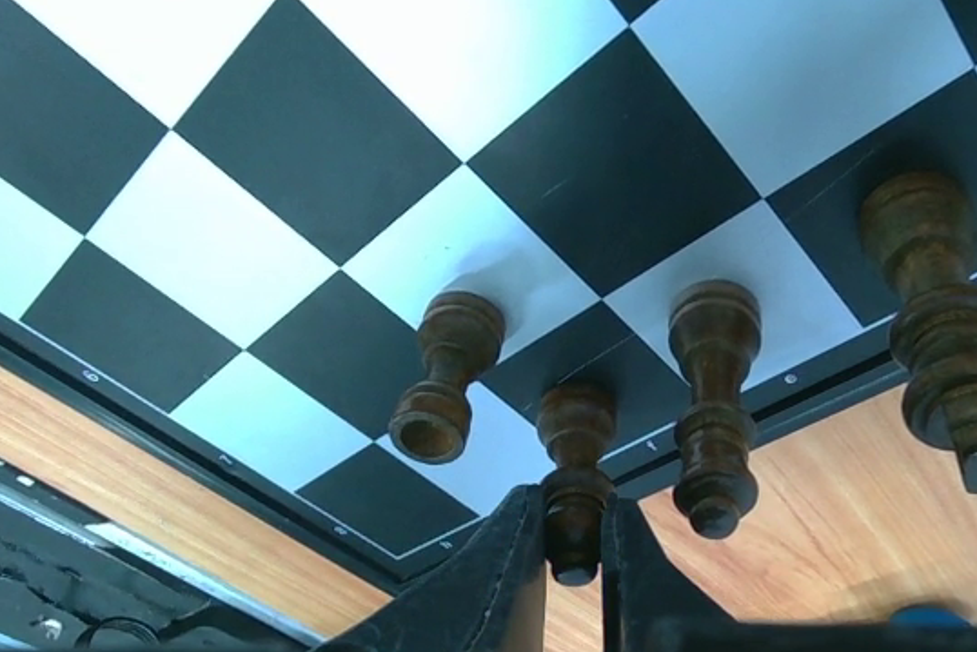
How far is the board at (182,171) from my fingertips? [cm] 9.2
